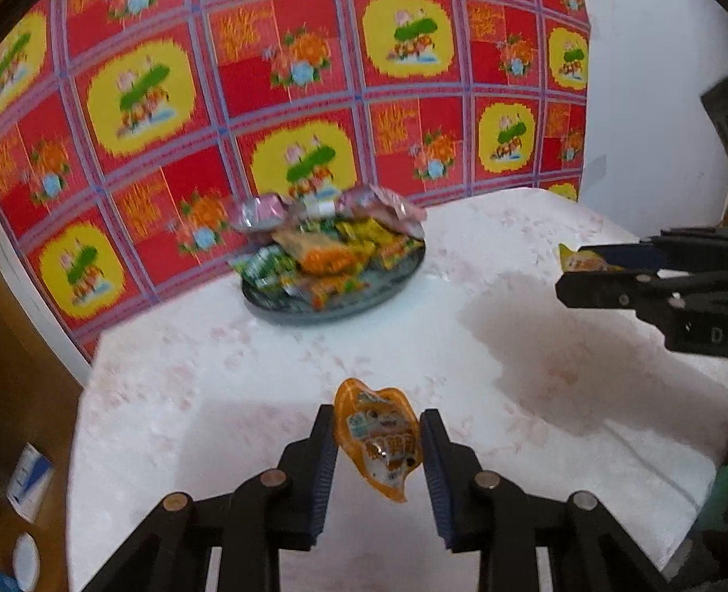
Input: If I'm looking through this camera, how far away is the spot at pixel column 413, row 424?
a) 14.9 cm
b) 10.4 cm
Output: b
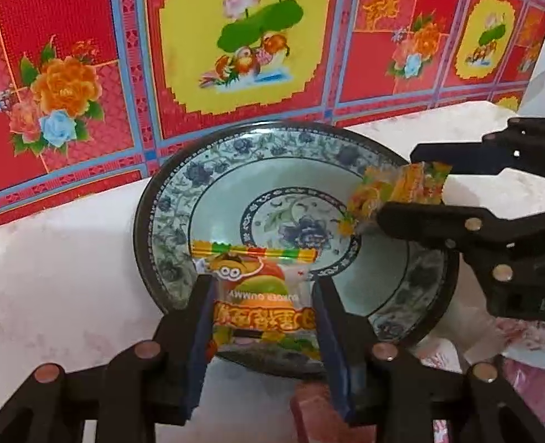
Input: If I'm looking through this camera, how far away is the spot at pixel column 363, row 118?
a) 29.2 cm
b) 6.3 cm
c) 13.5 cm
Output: a
